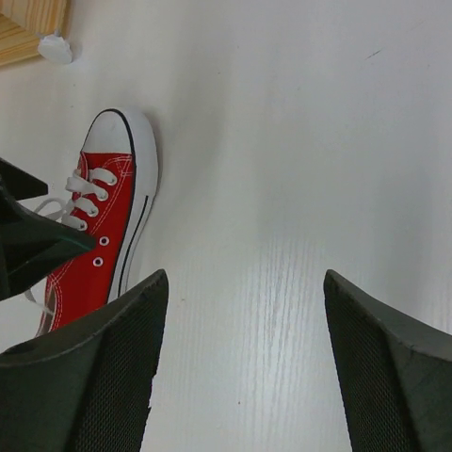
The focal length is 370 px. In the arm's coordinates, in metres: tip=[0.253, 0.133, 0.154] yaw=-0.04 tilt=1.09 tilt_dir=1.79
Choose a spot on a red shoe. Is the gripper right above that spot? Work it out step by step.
Red shoe: at (113, 181)
Spot straight below the gripper: (327, 282)
Gap right in the image ≈ -0.176 m
Gap up in the image ≈ 0.089 m
Image right, in the arm's axes = (cos(yaw), sin(yaw)) = (cos(-0.04), sin(-0.04)) = (0.999, -0.040)
Image up, in the arm's axes = (-sin(yaw), cos(yaw)) = (0.040, 0.999)
Move = gap right × image right + gap up × image up = -0.176 × (0.999, -0.040) + 0.089 × (0.040, 0.999) = (-0.172, 0.096) m
Goal = tip + move = (0.253, 0.133) + (-0.172, 0.096) = (0.081, 0.229) m
Length of the move = √((-0.172)² + 0.096²) = 0.197 m
Lined up (within 0.02 m)? 0.197 ≥ 0.02, so no
